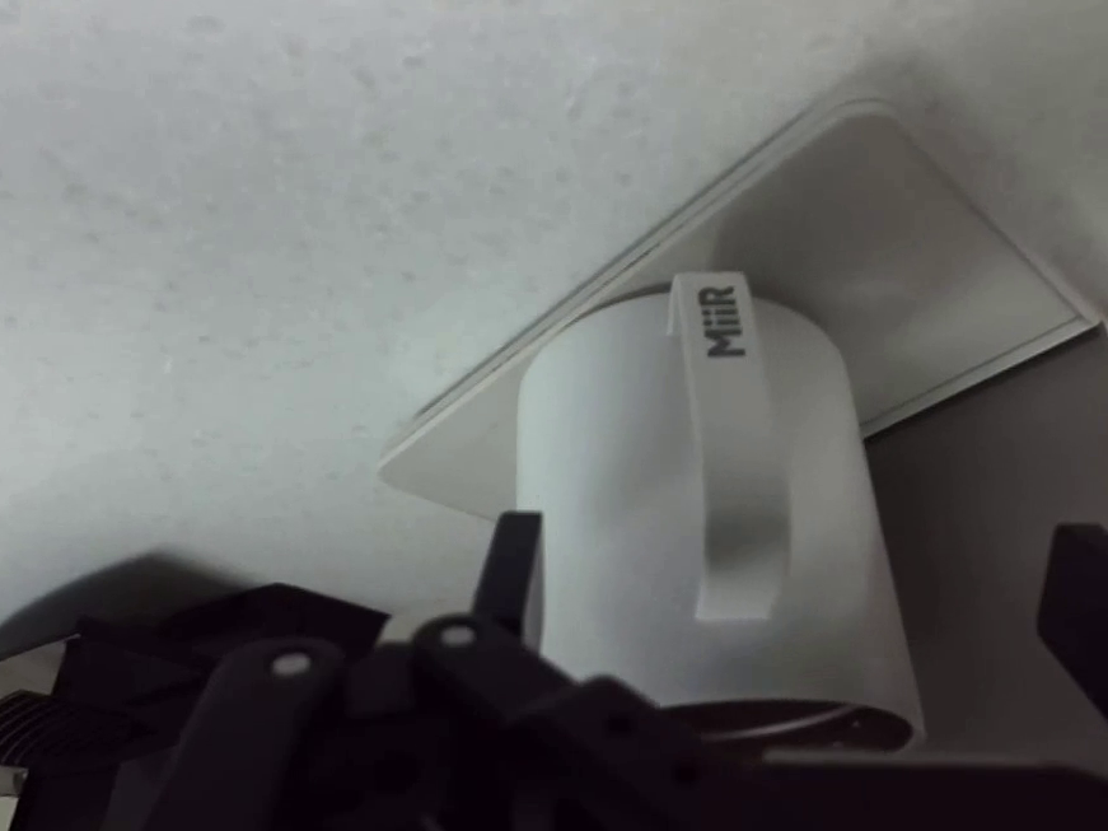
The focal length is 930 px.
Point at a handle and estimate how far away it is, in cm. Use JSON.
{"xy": [740, 467], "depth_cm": 15.3}
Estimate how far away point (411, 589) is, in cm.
40.2
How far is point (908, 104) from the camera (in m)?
0.201
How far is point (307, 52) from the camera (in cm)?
18.7
